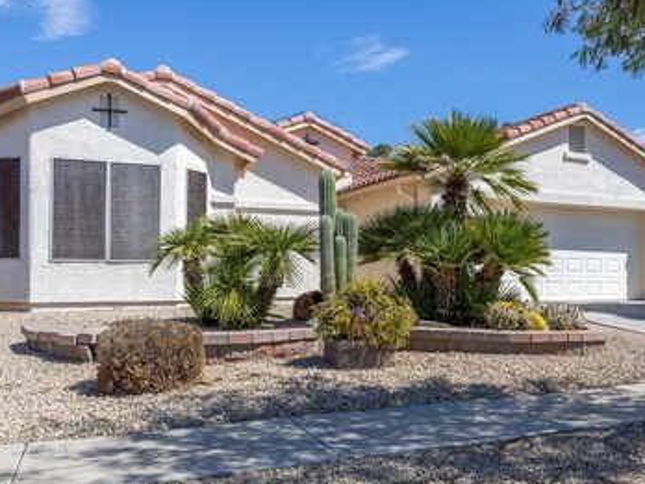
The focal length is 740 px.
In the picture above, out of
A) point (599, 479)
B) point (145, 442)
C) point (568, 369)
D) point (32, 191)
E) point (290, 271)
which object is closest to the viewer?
point (599, 479)

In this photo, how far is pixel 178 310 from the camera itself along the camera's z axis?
14044mm

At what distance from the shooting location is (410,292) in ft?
37.7

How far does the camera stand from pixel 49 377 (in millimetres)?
8775

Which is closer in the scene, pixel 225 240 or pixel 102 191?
pixel 225 240

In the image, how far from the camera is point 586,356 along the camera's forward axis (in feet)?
32.9

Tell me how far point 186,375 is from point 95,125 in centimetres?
759

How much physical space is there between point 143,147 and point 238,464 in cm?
992

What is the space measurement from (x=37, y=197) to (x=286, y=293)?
18.2ft

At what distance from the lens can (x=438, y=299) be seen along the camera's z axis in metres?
11.1

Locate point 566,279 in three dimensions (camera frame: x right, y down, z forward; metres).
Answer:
(6.21, 0.94, 18.17)

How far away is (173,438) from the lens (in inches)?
254

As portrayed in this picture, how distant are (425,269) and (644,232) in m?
10.8

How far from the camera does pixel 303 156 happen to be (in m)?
17.1

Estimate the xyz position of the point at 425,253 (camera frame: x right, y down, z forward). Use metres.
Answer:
(1.53, 0.17, 10.82)

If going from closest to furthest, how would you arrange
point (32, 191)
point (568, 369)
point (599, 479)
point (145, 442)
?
point (599, 479) < point (145, 442) < point (568, 369) < point (32, 191)

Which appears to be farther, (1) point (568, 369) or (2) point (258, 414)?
(1) point (568, 369)

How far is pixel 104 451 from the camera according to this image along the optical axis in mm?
6112

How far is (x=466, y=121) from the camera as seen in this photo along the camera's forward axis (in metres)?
11.3

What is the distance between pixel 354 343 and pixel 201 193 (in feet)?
23.3

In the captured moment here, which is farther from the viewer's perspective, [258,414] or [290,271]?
[290,271]

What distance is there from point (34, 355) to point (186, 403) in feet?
11.4

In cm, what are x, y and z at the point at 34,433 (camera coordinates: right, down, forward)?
(-245, 165, 669)
